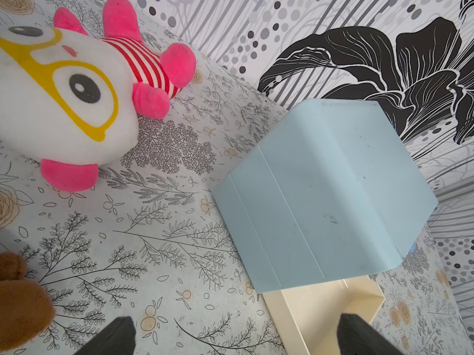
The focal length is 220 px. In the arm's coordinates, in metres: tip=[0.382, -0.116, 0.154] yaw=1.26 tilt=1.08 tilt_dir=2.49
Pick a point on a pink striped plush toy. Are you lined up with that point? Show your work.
Pink striped plush toy: pixel (56, 88)
Where the gripper would land if lowered vertically: (149, 329)
Gap right in the image ~ -0.110 m
Gap up in the image ~ 0.144 m
Image right, in the arm's axes = (cos(yaw), sin(yaw)) = (cos(1.26), sin(1.26)) = (0.306, 0.952)
Image up, in the arm's axes = (-sin(yaw), cos(yaw)) = (-0.952, 0.306)
Move = gap right * image right + gap up * image up = -0.110 * (0.306, 0.952) + 0.144 * (-0.952, 0.306) = (-0.171, -0.061) m
Goal = tip + move = (0.382, -0.116) + (-0.171, -0.061) = (0.211, -0.177) m
Distance to move = sqrt((-0.171)**2 + (-0.061)**2) = 0.182 m
Lined up (within 0.02 m)? 0.182 >= 0.02, so no
